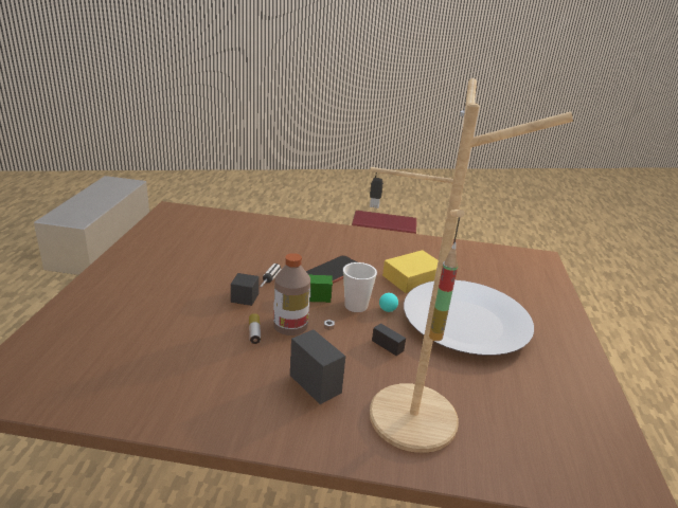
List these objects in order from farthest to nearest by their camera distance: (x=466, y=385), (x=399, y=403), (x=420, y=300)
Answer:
(x=420, y=300) > (x=466, y=385) > (x=399, y=403)

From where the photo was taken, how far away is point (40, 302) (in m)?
2.318

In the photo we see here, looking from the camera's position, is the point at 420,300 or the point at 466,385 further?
the point at 420,300

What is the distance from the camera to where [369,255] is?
1350 millimetres

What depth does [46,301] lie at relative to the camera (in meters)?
2.327

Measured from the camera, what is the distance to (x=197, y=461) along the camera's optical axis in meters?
0.791

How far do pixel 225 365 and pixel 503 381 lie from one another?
497mm

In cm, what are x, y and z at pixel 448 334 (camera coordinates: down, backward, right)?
(16.1, -107.5, 21.8)

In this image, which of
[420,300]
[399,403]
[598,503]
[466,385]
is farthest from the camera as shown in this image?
[420,300]

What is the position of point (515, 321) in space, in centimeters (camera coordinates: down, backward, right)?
(13.9, -112.1, 36.5)

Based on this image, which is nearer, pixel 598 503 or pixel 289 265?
pixel 598 503

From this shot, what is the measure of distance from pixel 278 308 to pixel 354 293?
0.547 feet

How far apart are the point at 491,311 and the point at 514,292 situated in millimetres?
120

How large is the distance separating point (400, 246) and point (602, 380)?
1.913 ft

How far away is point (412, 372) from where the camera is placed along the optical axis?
975 millimetres

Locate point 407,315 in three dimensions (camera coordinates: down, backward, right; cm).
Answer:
(12.4, -108.7, 13.7)

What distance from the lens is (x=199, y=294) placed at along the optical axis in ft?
3.741

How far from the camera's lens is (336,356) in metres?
0.871

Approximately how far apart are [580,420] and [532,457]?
136 mm

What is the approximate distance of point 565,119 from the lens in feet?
2.021

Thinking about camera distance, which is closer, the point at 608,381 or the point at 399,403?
the point at 399,403

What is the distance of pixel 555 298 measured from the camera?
123.5cm

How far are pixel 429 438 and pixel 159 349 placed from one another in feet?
1.632
